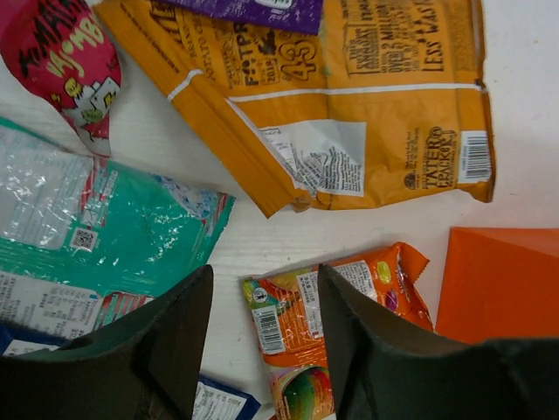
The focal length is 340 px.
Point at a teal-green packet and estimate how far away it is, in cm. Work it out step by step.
Pixel: (100, 234)
Edge pixels: (57, 335), (116, 162)
Size in pixels = √((116 − 57)² + (335 − 162)²) = 183 px
Physical size ≈ 10.8 cm
Distance from the camera = focal length × physical size ÷ size in pixels = 340 × 10.8 ÷ 183 = 20.1 cm
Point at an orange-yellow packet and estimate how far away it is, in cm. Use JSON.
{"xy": [362, 114], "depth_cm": 24.9}
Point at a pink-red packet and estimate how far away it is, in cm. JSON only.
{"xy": [57, 50], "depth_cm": 17.5}
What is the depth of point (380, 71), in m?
0.239
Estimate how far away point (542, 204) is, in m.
0.368
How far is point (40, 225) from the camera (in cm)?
18.6
